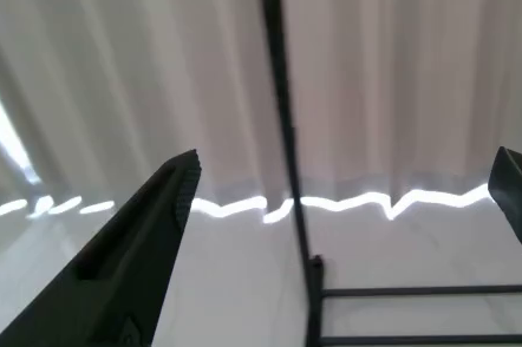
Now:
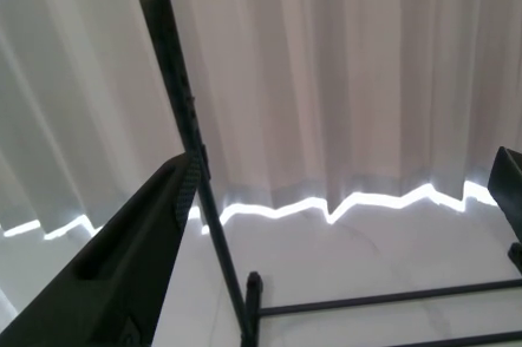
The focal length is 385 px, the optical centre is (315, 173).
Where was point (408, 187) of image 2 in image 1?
[470, 186]
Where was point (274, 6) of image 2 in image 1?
[352, 3]
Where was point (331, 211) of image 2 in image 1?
[392, 207]
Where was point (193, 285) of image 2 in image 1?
[259, 264]
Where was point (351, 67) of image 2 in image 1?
[422, 65]
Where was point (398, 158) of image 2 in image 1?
[462, 157]
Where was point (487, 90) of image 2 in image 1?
out of view
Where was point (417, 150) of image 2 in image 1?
[482, 149]
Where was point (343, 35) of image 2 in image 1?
[416, 33]
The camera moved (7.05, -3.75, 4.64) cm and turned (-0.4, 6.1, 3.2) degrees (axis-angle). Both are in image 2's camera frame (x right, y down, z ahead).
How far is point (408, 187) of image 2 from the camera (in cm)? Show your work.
Match in image 1: (470, 186)
Lens distortion: small
Without the rotation = (470, 186) rotated by (0.4, -6.1, -3.2) degrees = (425, 176)
Shift in x = 425 − 408 = 17 px
Pixels from centre = 425 − 315 = 110 px
Depth = (focal length × move right − pixels from centre × move ahead) ÷ shift = (385 × 7.05 − 110 × 4.64) ÷ 17 = (2714.25 − 510.4) ÷ 17 = 2203.85 ÷ 17 = 129.6 cm
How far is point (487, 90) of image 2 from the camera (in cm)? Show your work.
Match in image 1: out of view, so can't triangulate
Estimated depth ≈ 111.8 cm
